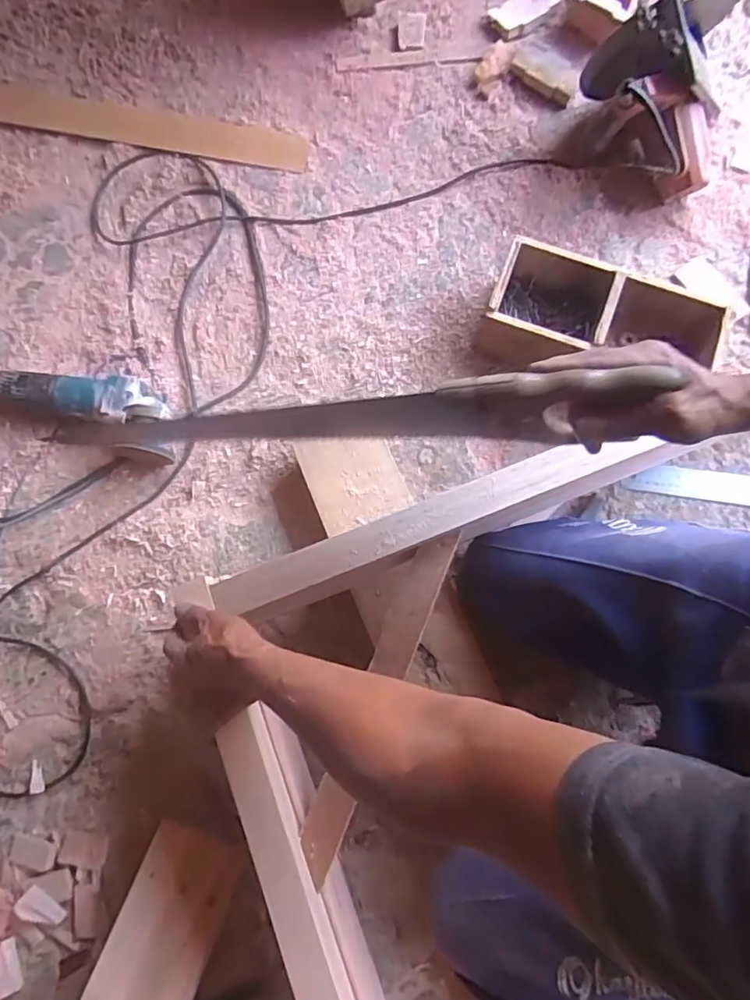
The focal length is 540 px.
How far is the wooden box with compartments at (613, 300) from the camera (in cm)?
74.8
